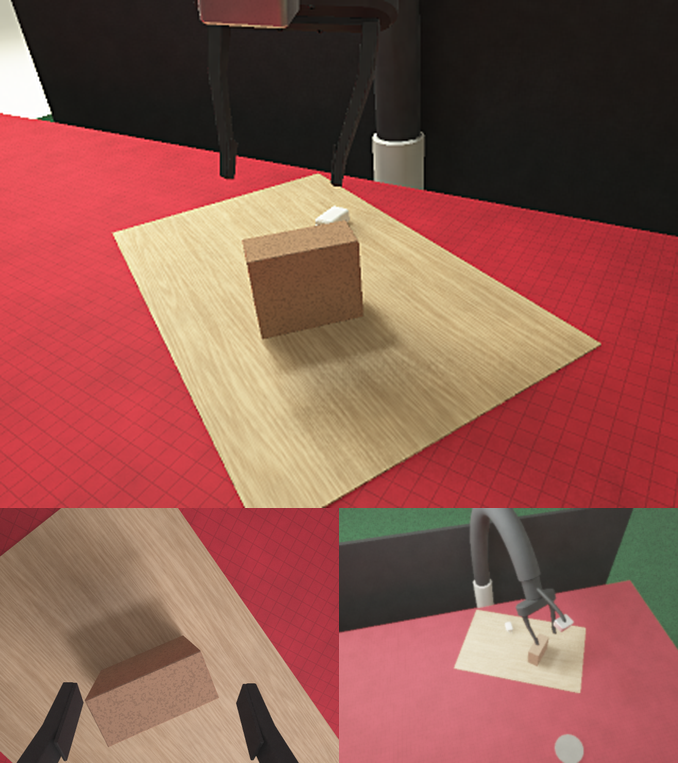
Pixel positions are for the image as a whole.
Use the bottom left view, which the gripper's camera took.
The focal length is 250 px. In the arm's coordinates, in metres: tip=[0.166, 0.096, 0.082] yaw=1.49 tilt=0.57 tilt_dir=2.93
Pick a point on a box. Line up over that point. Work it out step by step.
Box: at (150, 690)
Where the gripper would land: (149, 640)
Gap right in the picture ≈ -0.003 m
Gap up in the picture ≈ -0.025 m
Picture right, in the arm's axes = (cos(yaw), sin(yaw)) = (cos(1.49), sin(1.49)) = (0.081, 0.997)
Picture up, in the arm's axes = (-sin(yaw), cos(yaw)) = (-0.997, 0.081)
Move = gap right * picture right + gap up * picture up = -0.003 * (0.081, 0.997) + (-0.025) * (-0.997, 0.081) = (0.025, -0.005) m
Target = tip + move = (0.166, 0.096) + (0.025, -0.005) = (0.191, 0.091) m
Length of the move = sqrt(0.025^2 + (-0.005)^2) = 0.025 m
Lined up before the move (within 0.02 m)? 0.025 >= 0.02, so no
